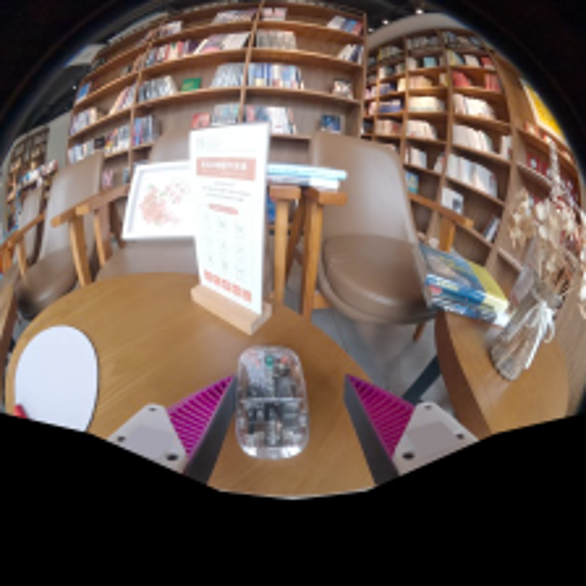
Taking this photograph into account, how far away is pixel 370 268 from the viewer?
25.12 inches

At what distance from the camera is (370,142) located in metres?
0.795

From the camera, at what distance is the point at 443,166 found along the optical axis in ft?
5.280

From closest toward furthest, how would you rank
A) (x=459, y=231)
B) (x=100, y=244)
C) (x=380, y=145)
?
1. (x=100, y=244)
2. (x=380, y=145)
3. (x=459, y=231)

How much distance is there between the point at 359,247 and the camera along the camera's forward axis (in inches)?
29.75

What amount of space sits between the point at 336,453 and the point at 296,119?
205.1cm

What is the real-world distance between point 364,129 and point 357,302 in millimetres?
3886

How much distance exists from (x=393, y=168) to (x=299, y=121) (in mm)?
1166

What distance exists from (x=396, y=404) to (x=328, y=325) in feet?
3.388

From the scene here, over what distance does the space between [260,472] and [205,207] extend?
25.9cm

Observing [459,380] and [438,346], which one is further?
[438,346]

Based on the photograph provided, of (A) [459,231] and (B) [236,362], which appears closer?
(B) [236,362]

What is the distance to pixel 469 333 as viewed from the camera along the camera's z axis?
296mm

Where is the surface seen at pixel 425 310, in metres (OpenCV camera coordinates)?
(0.345, 0.047, 0.528)

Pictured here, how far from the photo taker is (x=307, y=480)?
134 millimetres

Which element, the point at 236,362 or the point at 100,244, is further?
the point at 100,244

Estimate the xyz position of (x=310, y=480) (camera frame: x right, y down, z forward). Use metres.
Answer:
(0.013, 0.150, 0.135)

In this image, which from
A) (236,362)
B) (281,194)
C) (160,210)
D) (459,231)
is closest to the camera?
(236,362)

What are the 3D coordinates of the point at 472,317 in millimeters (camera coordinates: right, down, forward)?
(337, 49, 330)

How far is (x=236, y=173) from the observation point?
18.4 centimetres

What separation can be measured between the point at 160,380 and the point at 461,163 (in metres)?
2.389

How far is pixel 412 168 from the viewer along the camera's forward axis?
2323 mm

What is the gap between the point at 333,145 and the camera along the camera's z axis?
0.754m
